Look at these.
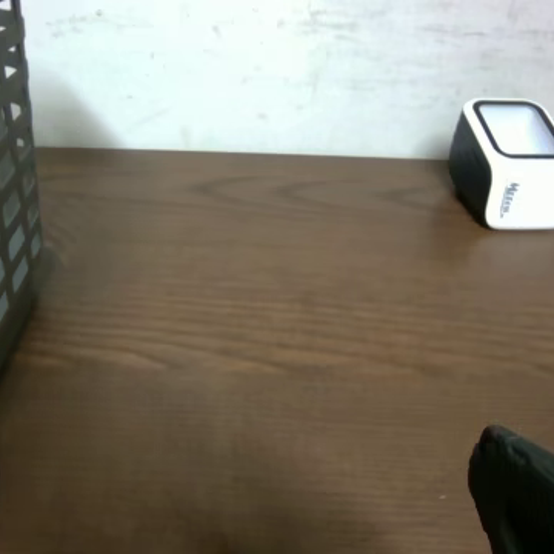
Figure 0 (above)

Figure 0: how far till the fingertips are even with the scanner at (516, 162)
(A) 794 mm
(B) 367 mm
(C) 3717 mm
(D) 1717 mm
B
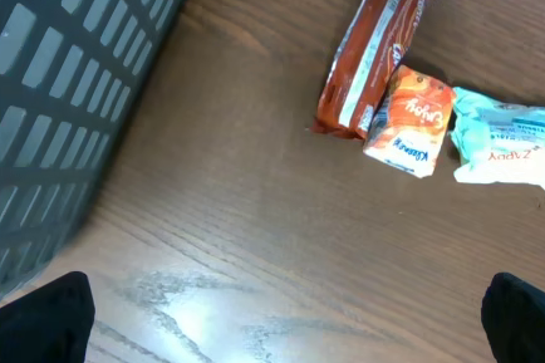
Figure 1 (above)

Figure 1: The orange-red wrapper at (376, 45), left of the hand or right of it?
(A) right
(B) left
A
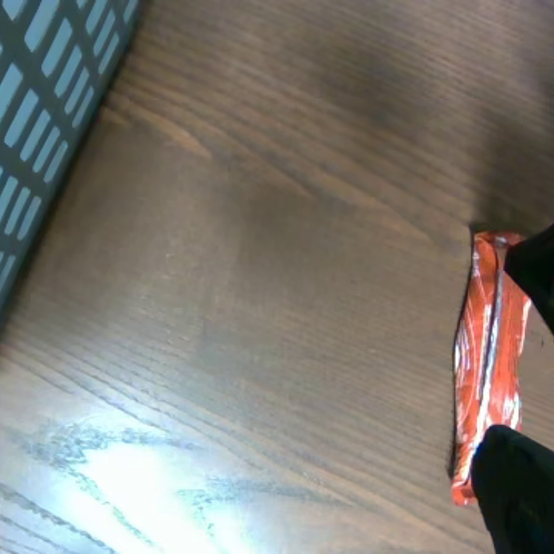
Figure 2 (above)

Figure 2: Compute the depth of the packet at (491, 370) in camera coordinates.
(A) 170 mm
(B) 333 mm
B
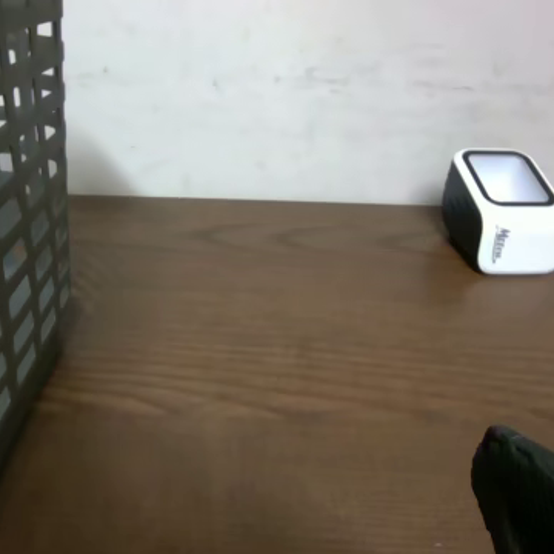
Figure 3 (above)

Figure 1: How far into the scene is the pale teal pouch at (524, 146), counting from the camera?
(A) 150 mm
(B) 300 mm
B
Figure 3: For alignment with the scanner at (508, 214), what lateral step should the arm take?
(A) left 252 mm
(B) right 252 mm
B
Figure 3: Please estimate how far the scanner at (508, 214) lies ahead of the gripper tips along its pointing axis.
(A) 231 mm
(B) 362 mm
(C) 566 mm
B
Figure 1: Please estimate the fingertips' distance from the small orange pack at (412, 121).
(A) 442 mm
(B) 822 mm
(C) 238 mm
C
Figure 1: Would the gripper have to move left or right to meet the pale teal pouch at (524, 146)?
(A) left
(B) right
B
